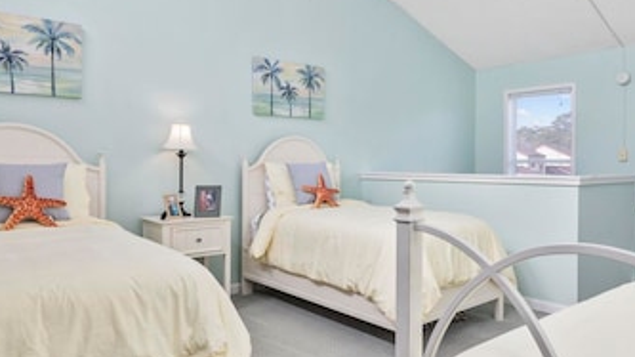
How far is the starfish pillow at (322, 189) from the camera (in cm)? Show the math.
Opposite edges: (317, 176), (338, 205)
Real span ~ 27.8 cm
Span in pixels = sqrt((338 - 317)**2 + (205 - 176)**2) = 36 px
Focal length ~ 530 px
Depth = focal length * real span / span in pixels = 530 * 27.8 / 36 = 409.3 cm
